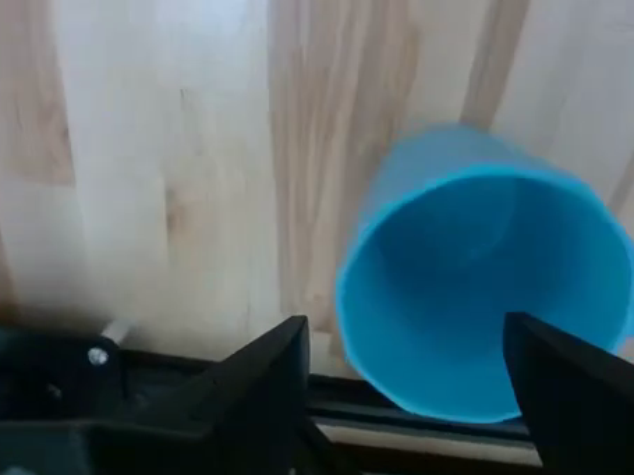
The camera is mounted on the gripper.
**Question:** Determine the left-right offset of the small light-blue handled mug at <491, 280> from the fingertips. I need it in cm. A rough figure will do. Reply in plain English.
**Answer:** The TCP must translate sideways to align with the small light-blue handled mug at <491, 280>, by 5 cm right.

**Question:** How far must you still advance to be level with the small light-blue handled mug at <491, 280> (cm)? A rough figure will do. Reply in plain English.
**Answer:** For the fingertips to be even with the small light-blue handled mug at <491, 280>, the arm must advance 9 cm.

